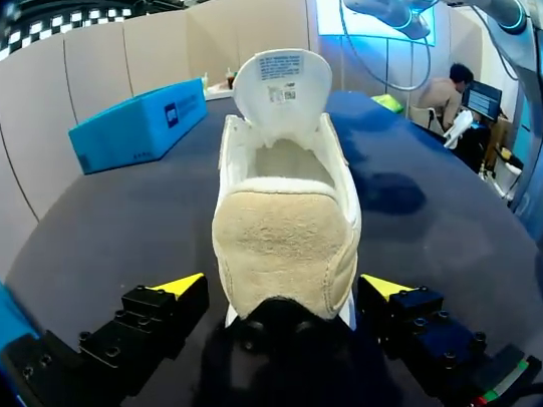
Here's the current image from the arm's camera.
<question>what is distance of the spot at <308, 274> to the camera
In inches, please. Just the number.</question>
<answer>3</answer>
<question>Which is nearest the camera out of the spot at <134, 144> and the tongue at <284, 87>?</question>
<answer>tongue at <284, 87></answer>
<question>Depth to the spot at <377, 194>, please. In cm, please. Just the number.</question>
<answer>25</answer>
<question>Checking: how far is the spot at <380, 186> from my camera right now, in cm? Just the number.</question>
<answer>26</answer>
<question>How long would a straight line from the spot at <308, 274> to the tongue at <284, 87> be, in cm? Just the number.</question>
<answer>13</answer>
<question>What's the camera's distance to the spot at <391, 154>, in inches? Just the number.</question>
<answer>13</answer>
